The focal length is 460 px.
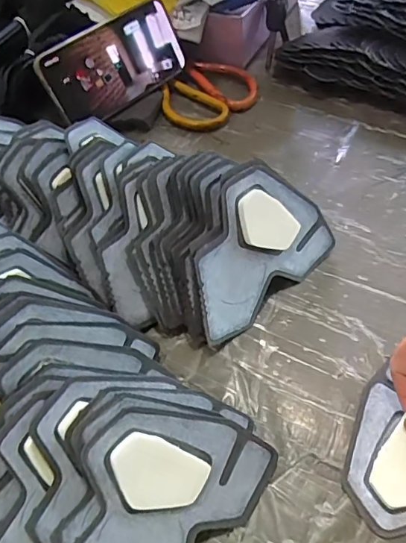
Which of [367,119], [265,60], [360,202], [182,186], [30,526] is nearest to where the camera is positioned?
[30,526]

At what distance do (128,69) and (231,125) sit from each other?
11.7 cm

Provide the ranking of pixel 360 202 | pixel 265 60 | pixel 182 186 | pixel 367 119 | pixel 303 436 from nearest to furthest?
pixel 303 436
pixel 182 186
pixel 360 202
pixel 367 119
pixel 265 60

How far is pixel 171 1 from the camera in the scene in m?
0.479

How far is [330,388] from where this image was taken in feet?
1.027

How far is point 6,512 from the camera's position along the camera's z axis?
246 millimetres

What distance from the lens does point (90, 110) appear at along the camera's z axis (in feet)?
1.480

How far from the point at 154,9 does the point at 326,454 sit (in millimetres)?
433

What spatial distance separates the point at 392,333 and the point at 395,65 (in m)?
0.262

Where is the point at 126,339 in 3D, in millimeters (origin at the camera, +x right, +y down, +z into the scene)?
(-51, 46, 308)

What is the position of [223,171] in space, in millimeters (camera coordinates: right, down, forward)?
(15, -69, 323)

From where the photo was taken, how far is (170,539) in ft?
0.822

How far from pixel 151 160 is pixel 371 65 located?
251 mm

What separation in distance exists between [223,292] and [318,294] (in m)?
0.079

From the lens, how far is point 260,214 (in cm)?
32.1

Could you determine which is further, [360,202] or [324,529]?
[360,202]

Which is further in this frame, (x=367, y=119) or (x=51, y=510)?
(x=367, y=119)

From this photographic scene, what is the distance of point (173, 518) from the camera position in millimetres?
253

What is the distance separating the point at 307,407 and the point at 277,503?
6.2 centimetres

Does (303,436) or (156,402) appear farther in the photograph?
(303,436)

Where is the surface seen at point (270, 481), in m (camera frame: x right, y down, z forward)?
(0.041, 0.127, 0.279)

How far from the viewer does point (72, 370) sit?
0.269 m

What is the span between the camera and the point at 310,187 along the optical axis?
1.363 feet
